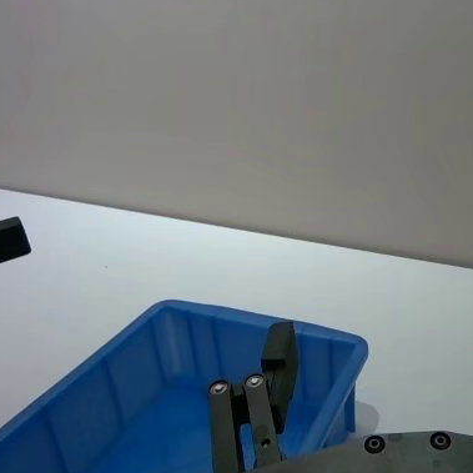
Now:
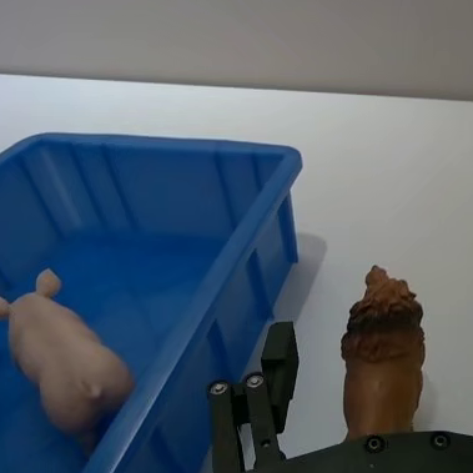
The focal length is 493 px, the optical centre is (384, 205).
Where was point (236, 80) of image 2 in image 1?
[311, 233]
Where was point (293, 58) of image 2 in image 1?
[362, 221]
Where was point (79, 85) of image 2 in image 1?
[181, 225]
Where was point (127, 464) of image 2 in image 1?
out of view
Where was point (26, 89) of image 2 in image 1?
[140, 225]
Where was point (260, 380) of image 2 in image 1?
on the gripper
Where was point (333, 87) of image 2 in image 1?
[393, 248]
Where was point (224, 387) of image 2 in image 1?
on the gripper
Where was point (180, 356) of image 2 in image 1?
out of view
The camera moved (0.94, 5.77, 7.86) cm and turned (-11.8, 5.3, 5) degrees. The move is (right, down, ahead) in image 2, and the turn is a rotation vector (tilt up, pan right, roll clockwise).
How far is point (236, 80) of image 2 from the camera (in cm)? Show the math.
In image 1: (311, 233)
Lens distortion: small
Without the rotation = (311, 233) rotated by (11.8, -5.3, -5) degrees = (261, 139)
Parallax in y = 139 - 80 = 59 px
Pixels from centre = 139 - 205 = -66 px
Depth = (focal length × move down - pixels from centre × move ahead) / parallax = (493 × 5.77 - (-66) × 7.86) / 59 = (2844.61 - (-518.76)) / 59 = 3363.37 / 59 = 57.0 cm
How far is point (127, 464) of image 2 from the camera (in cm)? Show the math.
In image 1: out of view, so can't triangulate
Depth by eye ≈ 14.5 cm
